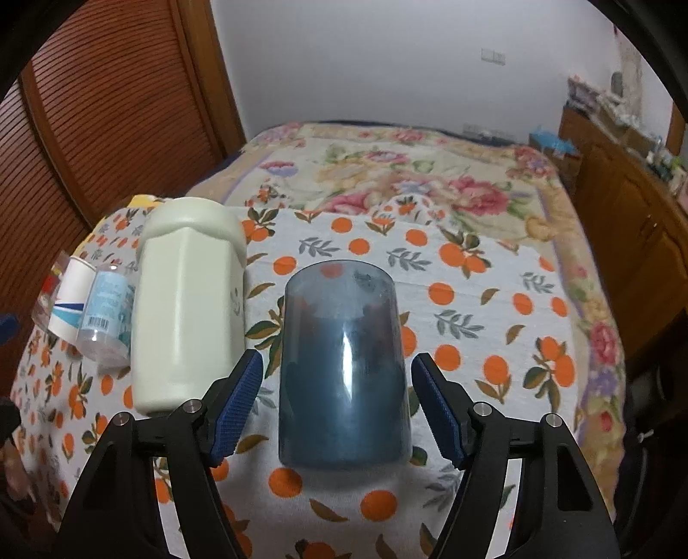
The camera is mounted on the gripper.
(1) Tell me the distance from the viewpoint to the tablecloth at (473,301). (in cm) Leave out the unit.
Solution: 18.6
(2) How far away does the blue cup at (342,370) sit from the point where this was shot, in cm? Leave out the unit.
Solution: 10.4
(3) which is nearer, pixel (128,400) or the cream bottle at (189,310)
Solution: cream bottle at (189,310)
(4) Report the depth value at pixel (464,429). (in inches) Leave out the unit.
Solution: 2.6
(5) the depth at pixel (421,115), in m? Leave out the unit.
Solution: 1.581
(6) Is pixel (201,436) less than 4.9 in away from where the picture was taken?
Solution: Yes
